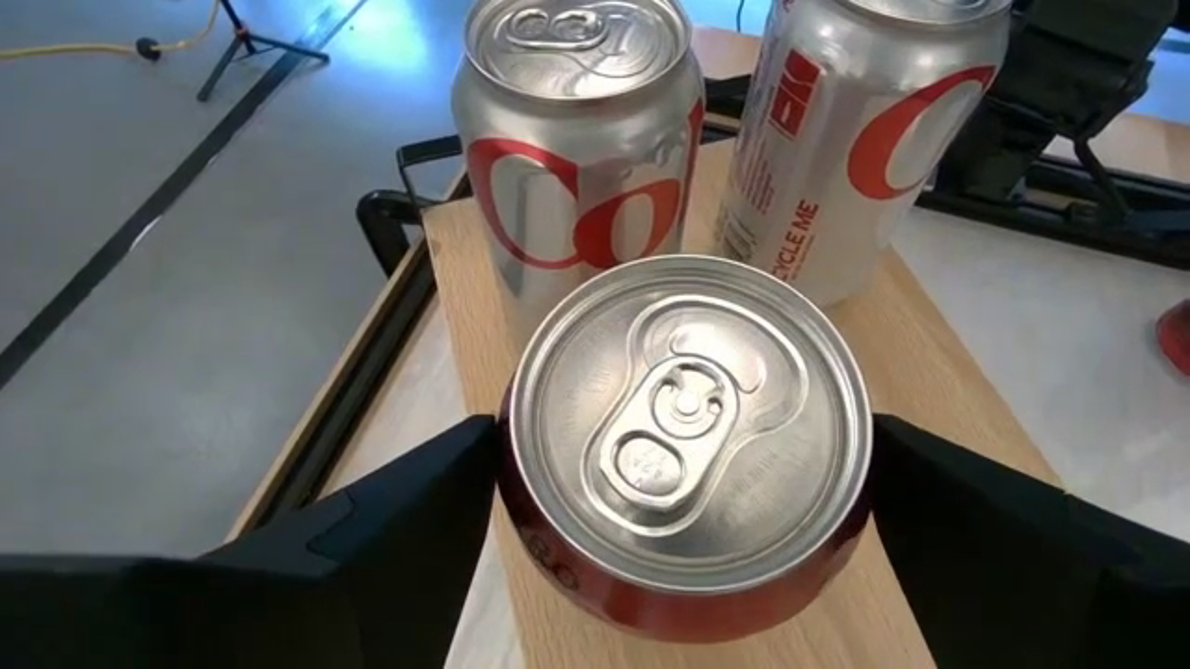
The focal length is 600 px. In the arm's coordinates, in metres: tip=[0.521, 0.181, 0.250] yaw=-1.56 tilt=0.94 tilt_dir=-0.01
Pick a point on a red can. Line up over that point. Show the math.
Red can: at (688, 428)
Where the gripper would land: (656, 445)
Gap right in the picture ≈ 0.003 m
Gap up in the picture ≈ -0.004 m
Picture right, in the arm's axes = (cos(yaw), sin(yaw)) = (cos(-1.56), sin(-1.56)) = (0.011, -1.000)
Picture up, in the arm's axes = (-sin(yaw), cos(yaw)) = (1.000, 0.011)
Move = gap right * picture right + gap up * picture up = 0.003 * (0.011, -1.000) + (-0.004) * (1.000, 0.011) = (-0.004, -0.003) m
Goal = tip + move = (0.521, 0.181) + (-0.004, -0.003) = (0.517, 0.178) m
Length of the move = sqrt((-0.004)^2 + (-0.003)^2) = 0.005 m
Lined up already (within 0.02 m)? 0.005 < 0.02, so yes
